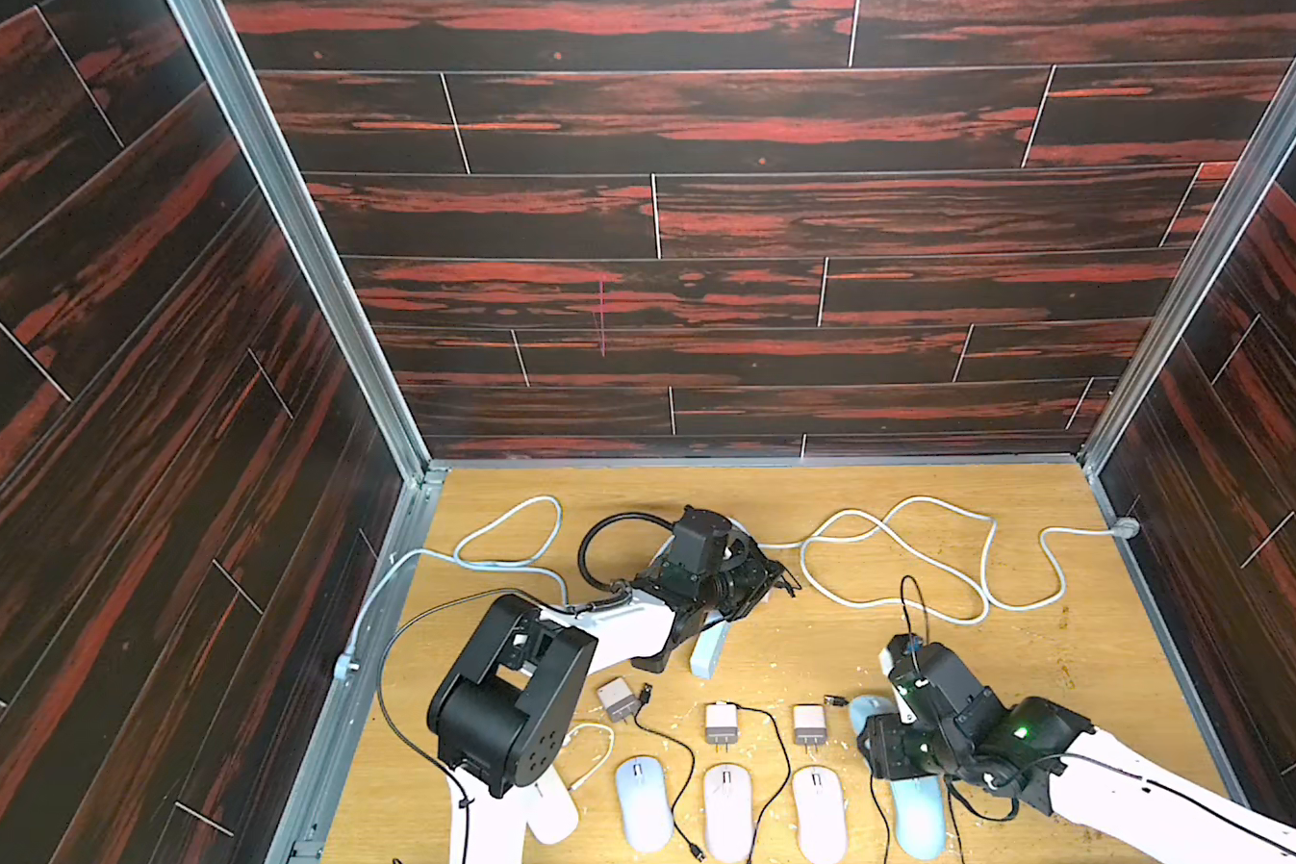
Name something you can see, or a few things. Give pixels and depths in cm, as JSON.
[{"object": "white mouse", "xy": [641, 782], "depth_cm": 84.7}, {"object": "pink mouse", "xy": [824, 831], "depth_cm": 83.4}, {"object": "white charging cable", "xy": [611, 752], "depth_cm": 89.7}, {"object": "white wireless mouse", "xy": [551, 814], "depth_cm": 86.0}, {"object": "white cable left side", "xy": [346, 666], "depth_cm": 101.4}]
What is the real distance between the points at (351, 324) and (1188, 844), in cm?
112.9
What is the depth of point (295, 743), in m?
0.931
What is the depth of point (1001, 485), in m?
1.209
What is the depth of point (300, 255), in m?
0.930
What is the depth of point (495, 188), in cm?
88.7
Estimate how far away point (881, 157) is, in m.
0.853
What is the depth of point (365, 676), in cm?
99.8
